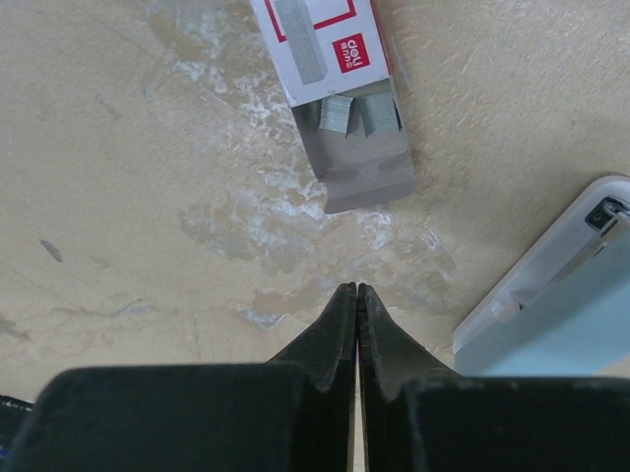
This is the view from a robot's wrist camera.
Depth of the spot at x=625, y=76 from the viewer? A rough figure will do. Roughly 5 inches.
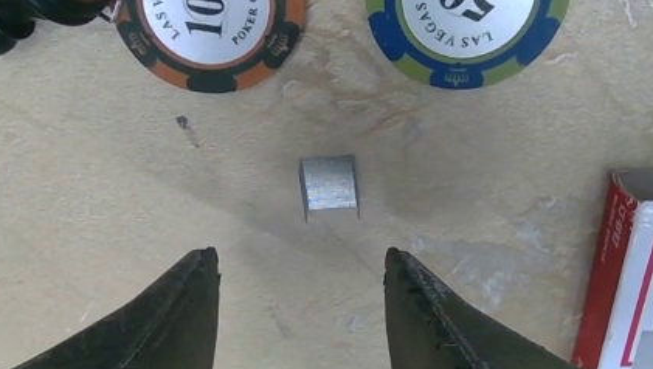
Depth of the spot at x=447, y=273 from the viewer? A rough figure will do. Roughly 7 inches.
